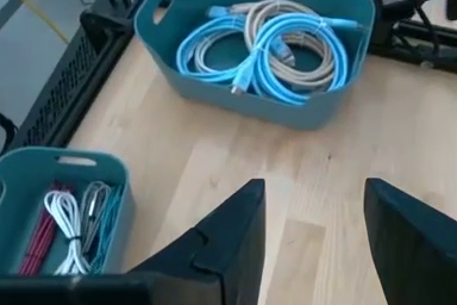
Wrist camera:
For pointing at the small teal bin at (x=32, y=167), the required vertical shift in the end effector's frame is down.
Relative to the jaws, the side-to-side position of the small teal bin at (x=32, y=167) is 0.283 m to the left.
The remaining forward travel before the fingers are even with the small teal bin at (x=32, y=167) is 0.285 m.
